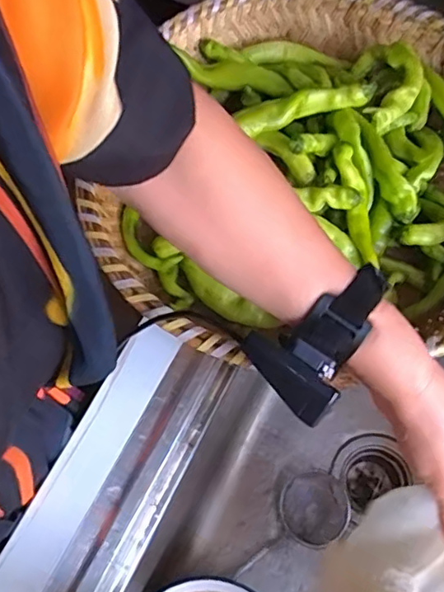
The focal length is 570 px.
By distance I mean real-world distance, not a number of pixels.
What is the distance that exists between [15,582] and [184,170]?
36.1 cm

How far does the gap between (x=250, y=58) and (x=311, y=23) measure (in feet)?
0.295

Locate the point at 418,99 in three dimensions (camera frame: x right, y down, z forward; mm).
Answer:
(199, -199, 568)

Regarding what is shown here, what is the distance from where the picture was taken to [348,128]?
1.765 feet

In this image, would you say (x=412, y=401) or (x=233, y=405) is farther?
(x=233, y=405)

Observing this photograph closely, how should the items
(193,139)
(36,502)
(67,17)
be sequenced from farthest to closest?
(36,502), (193,139), (67,17)

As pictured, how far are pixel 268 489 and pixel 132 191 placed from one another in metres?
0.468

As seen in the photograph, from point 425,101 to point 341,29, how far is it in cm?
13.3

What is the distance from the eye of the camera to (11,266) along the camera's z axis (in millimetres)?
293

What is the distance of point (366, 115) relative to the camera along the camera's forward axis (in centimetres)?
55.6

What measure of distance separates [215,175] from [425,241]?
0.276 meters

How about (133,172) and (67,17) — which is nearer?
(67,17)

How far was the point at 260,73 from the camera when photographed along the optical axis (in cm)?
59.3

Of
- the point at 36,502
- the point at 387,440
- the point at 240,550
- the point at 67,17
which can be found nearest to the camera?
the point at 67,17

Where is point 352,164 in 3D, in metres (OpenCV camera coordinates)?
(0.122, -0.122, 0.525)

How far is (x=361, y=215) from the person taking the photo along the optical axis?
1.715 ft

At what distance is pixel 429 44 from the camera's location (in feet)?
1.973

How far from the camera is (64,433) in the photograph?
515 mm

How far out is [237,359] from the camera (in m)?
0.442

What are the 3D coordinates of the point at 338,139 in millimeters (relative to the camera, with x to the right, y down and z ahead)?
(112, -149, 540)

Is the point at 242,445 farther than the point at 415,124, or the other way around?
the point at 242,445

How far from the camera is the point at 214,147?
0.317 m

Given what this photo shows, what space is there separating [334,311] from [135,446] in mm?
258
